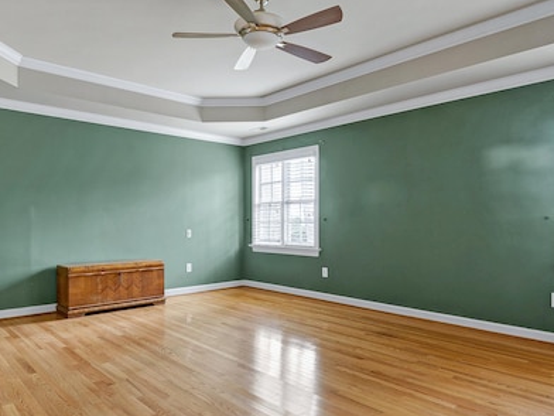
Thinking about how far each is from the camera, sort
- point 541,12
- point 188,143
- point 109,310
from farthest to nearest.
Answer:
point 188,143 > point 109,310 > point 541,12

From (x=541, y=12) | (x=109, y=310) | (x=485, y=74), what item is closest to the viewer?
(x=541, y=12)

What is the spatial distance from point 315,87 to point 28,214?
386 centimetres

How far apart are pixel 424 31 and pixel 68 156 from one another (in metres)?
4.41

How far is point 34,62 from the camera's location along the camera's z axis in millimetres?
4533

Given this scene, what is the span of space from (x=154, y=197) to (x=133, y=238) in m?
0.68

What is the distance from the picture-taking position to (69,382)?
2.96 metres

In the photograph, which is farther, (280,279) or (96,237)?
(280,279)

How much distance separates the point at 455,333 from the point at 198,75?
4018 mm

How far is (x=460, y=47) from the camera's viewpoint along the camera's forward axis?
4.01 m

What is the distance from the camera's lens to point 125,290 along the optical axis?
5.43 meters

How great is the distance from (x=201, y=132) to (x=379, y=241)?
10.7 feet

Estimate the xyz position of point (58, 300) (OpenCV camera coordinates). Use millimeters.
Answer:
(-2731, 1163, 5195)

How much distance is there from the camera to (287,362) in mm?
3399

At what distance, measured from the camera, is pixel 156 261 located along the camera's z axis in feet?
19.6

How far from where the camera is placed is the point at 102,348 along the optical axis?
12.3ft

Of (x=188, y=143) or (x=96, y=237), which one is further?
(x=188, y=143)

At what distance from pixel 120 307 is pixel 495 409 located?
4376 millimetres

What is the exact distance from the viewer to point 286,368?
129 inches

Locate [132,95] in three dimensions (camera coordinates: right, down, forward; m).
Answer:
(-1.84, -1.42, 5.38)

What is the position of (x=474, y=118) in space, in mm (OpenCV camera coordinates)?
(2105, -952, 4581)

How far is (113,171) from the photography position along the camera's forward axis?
5831 millimetres

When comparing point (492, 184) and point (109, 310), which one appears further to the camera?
point (109, 310)
